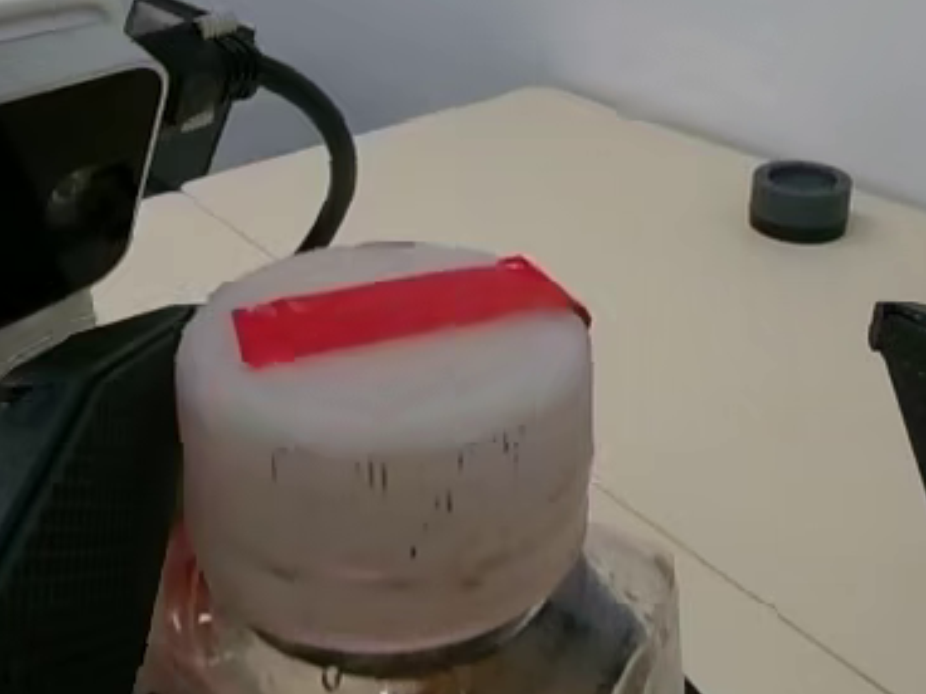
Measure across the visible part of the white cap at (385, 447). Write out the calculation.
Physical span ≈ 4.0 cm
Edge pixels: (380, 244), (392, 654)
Span in the image = √((392 − 380)² + (654 − 244)²) = 410 px
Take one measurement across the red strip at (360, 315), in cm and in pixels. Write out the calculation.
Physical span ≈ 3.2 cm
Edge pixels: (237, 333), (559, 288)
Span in the image = √((559 − 237)² + (333 − 288)²) = 325 px
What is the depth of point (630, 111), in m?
0.828
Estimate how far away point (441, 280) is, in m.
0.095
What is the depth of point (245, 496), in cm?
8.9
